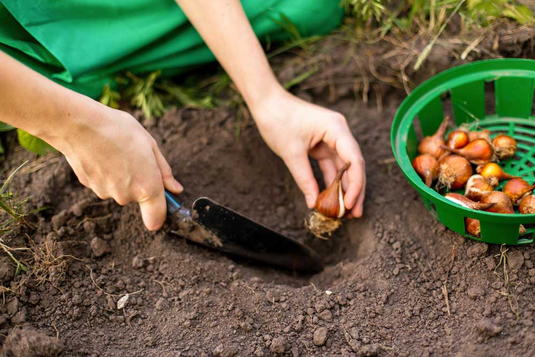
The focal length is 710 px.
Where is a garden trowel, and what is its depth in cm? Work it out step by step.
Pixel: (238, 234)
Opposite edges: (167, 207), (322, 266)
Size in pixels = sqrt((322 - 167)^2 + (266 - 207)^2) = 166 px
Real size: about 14.3 cm
Distance = focal length * real size / size in pixels = 710 * 14.3 / 166 = 61.2 cm
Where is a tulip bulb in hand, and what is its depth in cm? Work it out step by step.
Pixel: (328, 209)
Opposite edges: (316, 236), (348, 162)
Size in pixels = sqrt((348 - 316)^2 + (236 - 162)^2) = 81 px
Real size: about 7.1 cm
Distance = focal length * real size / size in pixels = 710 * 7.1 / 81 = 62.2 cm
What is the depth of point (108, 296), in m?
0.57
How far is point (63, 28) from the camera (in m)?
0.64
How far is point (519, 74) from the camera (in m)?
0.62
